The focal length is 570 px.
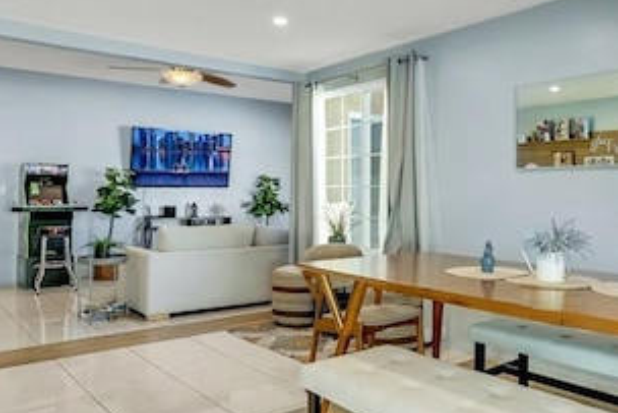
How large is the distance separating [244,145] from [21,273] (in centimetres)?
359

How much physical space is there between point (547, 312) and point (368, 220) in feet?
12.5

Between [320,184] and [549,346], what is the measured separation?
12.4 ft

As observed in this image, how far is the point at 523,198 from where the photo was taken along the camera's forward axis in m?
3.93

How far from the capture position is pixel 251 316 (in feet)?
18.4

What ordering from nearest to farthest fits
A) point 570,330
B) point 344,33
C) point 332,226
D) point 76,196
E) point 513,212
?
point 570,330, point 513,212, point 344,33, point 332,226, point 76,196

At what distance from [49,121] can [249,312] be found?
4.05 metres

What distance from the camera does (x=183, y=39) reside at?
519 centimetres

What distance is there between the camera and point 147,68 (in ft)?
19.6

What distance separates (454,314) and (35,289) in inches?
201

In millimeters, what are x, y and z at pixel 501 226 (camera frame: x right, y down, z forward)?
(1454, 151, 4114)

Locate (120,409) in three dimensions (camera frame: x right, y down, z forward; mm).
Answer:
(-1001, 1105, 3361)

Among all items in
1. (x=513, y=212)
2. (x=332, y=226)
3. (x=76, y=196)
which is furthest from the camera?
(x=76, y=196)

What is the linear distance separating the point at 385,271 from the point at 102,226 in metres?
6.19

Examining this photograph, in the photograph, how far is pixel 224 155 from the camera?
361 inches

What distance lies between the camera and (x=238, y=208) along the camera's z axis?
9.51 meters

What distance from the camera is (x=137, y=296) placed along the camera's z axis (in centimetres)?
570

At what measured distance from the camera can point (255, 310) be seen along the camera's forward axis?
5.91 m

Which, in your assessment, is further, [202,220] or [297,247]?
[202,220]

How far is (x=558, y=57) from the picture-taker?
12.0 feet

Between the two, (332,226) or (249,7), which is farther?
(332,226)

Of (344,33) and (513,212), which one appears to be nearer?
(513,212)

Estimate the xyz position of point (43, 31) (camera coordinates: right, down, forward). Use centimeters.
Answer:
(-213, -144, 491)
